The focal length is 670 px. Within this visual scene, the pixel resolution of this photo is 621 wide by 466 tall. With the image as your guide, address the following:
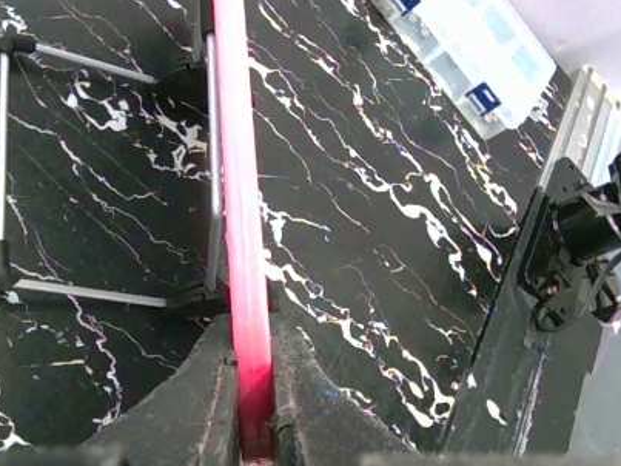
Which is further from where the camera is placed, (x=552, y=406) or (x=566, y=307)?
(x=566, y=307)

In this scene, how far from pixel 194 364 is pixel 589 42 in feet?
2.799

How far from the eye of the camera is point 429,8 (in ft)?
2.014

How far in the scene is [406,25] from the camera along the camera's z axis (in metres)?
0.629

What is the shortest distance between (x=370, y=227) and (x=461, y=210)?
0.389ft

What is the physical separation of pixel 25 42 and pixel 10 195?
9.8 centimetres

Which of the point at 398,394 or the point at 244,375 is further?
the point at 398,394

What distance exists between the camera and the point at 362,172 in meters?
0.536

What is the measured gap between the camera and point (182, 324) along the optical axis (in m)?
0.389

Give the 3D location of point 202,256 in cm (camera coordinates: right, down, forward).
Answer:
(-6.8, 1.5, 41.5)

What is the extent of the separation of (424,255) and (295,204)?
0.129 m

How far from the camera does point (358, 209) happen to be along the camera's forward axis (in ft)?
1.699

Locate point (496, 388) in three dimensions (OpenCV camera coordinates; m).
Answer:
(0.149, 0.124, 0.541)

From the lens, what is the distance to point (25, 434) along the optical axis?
0.314 metres

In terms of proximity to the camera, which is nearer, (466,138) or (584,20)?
(466,138)

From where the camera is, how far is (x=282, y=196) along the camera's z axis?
475 mm

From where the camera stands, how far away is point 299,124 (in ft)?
1.682
